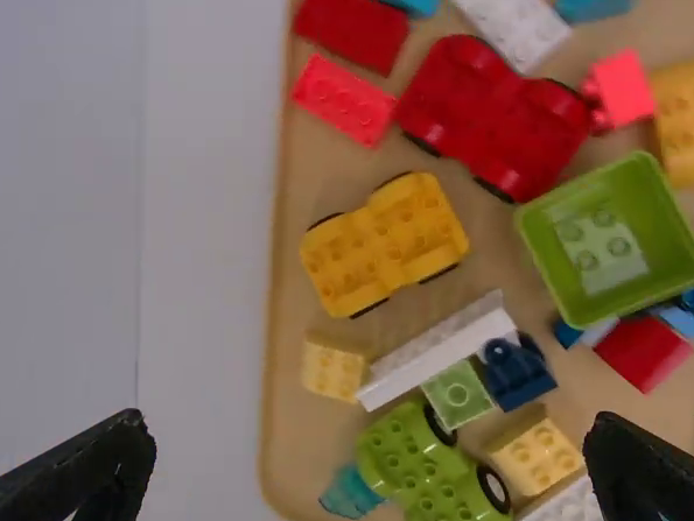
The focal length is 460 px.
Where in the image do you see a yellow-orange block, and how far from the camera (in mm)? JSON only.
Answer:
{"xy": [693, 118], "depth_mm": 211}

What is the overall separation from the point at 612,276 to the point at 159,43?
0.337 meters

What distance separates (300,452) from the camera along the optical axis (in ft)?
1.067

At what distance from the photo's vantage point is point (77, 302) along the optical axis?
39.2cm

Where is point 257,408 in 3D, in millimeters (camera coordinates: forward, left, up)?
(335, 66, -109)

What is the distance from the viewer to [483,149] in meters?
0.237

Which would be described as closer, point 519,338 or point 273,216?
point 519,338

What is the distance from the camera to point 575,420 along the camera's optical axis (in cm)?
25.6

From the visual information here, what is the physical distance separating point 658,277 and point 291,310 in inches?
8.53

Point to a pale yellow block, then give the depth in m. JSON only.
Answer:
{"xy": [333, 367], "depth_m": 0.286}

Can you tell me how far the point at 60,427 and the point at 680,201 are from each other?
507 mm

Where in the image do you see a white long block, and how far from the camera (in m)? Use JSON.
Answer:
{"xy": [436, 349], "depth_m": 0.238}

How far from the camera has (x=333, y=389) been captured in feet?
0.941

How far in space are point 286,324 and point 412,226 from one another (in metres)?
0.120

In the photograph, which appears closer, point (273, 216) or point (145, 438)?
point (145, 438)

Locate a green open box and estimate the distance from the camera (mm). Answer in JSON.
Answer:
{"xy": [611, 238], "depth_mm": 219}

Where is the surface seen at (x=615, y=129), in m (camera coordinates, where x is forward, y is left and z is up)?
(0.235, -0.142, 0.069)

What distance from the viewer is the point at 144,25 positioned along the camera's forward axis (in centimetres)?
34.2

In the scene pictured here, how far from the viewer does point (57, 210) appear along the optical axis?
1.279 ft

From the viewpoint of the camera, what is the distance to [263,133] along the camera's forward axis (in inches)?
12.31

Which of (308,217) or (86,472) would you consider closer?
(86,472)
